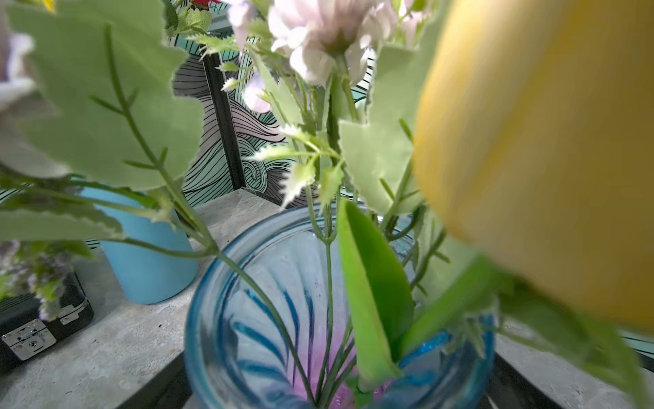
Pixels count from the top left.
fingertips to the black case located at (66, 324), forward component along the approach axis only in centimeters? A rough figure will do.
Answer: 13 cm.
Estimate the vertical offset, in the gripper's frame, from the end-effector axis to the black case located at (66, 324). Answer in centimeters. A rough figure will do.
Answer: Down by 17 cm.
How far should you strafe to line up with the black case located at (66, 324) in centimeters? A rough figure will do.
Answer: Left by 34 cm.
